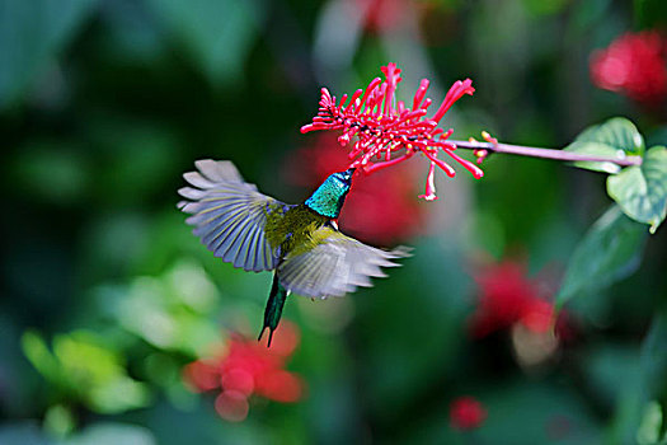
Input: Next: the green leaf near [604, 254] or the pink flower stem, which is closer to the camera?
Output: the pink flower stem
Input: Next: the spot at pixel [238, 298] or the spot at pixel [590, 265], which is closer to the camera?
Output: the spot at pixel [590, 265]
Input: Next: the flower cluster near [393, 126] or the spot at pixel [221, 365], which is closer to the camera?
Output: the flower cluster near [393, 126]
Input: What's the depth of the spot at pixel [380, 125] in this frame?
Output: 50.7 centimeters
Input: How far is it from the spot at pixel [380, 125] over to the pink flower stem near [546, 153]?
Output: 6.6 centimeters
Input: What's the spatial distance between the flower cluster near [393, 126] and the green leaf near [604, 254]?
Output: 13.0 centimeters
